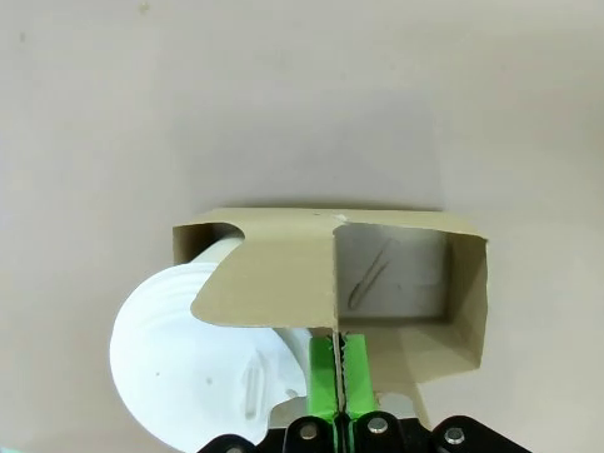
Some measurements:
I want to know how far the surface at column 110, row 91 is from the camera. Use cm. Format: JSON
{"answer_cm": 34.4}
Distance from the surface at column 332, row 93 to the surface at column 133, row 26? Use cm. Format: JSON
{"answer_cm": 17.5}
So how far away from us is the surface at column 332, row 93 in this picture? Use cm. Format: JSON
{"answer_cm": 33.7}
